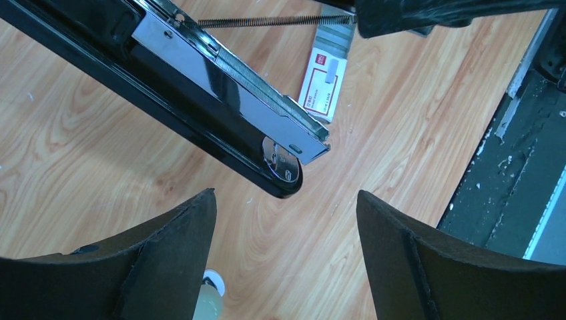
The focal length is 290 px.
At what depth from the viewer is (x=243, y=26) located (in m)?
0.281

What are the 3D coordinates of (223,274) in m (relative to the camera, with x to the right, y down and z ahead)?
(-0.062, 0.108, 0.278)

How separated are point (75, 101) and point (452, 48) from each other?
0.397 meters

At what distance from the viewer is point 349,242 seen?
30.5 cm

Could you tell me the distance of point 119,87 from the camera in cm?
10.6

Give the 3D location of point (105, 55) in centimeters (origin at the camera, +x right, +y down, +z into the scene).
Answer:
(-6.4, -3.7, 10.0)

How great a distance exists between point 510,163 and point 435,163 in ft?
0.338

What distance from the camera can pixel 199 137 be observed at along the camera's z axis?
122 millimetres

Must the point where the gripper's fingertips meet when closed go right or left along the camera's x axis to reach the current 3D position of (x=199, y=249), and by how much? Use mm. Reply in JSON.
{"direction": "left", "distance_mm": 36}

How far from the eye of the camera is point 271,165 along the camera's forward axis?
0.139m

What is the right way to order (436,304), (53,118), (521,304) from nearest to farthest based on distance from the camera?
(521,304) → (436,304) → (53,118)

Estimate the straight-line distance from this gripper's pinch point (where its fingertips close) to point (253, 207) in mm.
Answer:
142

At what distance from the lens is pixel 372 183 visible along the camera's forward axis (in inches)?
12.25

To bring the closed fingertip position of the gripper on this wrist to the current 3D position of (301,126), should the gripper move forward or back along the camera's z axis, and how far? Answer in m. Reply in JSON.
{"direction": "back", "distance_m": 0.030}

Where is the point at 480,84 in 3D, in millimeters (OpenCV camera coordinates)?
(230, -94, 341)

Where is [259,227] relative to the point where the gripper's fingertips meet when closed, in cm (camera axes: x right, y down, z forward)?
(-2.7, 4.6, 13.6)

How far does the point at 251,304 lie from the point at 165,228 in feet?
0.740

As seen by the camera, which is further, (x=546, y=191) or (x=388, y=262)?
(x=546, y=191)

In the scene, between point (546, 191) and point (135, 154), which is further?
point (546, 191)

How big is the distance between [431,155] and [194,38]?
0.986ft

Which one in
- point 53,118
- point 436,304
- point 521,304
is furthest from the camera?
point 53,118

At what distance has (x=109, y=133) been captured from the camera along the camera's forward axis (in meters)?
0.258

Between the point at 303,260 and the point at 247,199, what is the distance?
8.5cm

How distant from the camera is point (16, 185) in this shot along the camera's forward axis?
243 mm

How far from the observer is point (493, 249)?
33.5 cm

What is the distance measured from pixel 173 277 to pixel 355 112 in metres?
0.258

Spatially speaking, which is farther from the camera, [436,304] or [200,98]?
[200,98]
